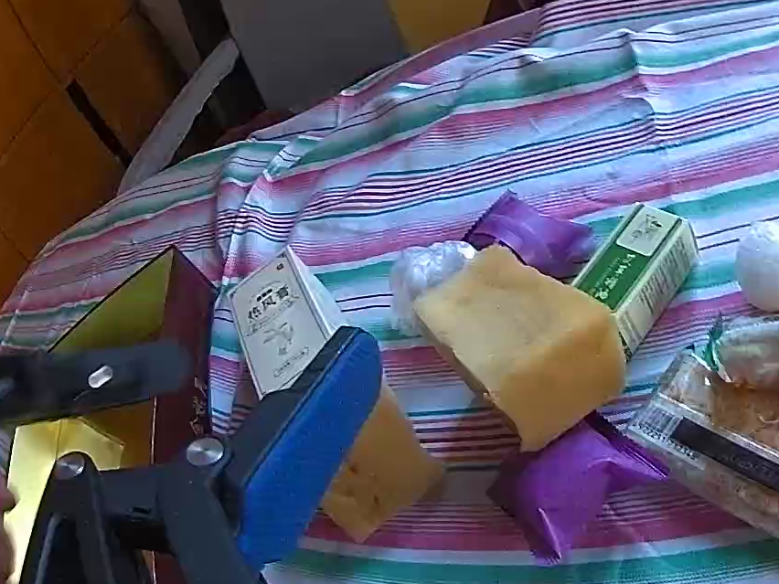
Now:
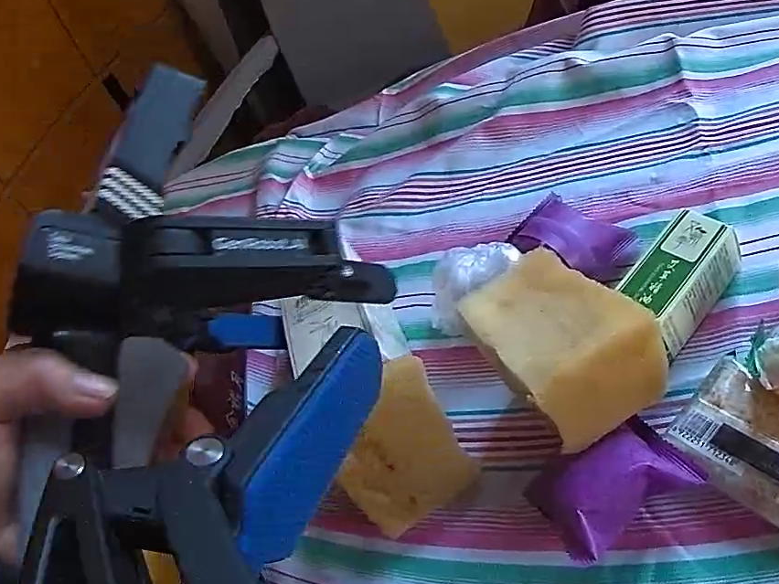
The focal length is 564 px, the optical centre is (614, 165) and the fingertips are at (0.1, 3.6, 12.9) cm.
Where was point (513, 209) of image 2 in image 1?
[469, 208]
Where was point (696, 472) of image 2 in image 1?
[657, 467]
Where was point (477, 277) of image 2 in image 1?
[433, 276]
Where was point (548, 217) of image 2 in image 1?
[503, 214]
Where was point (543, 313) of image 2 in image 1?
[499, 310]
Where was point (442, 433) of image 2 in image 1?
[403, 434]
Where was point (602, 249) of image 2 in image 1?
[558, 245]
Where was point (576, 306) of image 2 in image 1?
[531, 303]
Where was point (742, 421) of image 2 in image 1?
[703, 415]
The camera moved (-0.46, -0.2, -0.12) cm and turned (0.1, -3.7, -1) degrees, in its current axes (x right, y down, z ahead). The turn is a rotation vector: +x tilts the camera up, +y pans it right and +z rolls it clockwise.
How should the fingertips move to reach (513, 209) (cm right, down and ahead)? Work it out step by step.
Same point in image 1: (469, 208)
Lens distortion: small
With the camera's turn undone = (469, 208) rotated by (-0.1, 3.7, 1) degrees = (507, 206)
Parallax in x = 507 - 513 = -6 px, too small to triangulate
Depth ~ 34.8 cm
Right of the camera = (x - centre x) * depth / focal length = (513 - 614) * 34.8 / 564 = -6.2 cm
Down from the camera = (y - centre y) * depth / focal length = (209 - 165) * 34.8 / 564 = 2.7 cm
Offset = (right, down, depth) - fingertips = (-6.2, 2.7, 34.8) - (0.1, 3.6, 12.9) = (-6.3, -0.9, 21.9) cm
Would the fingertips close on that exact spot? no
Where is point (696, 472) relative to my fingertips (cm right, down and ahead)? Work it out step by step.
Same point in image 1: (657, 467)
Lens distortion: too large to triangulate
Depth ~ 18.5 cm
Right of the camera ~ 3.0 cm
Down from the camera ~ 11.3 cm
Offset = (right, down, depth) - fingertips = (3.0, 11.3, 18.5) - (0.1, 3.6, 12.9) = (2.9, 7.7, 5.6) cm
Would the fingertips close on that exact spot? no
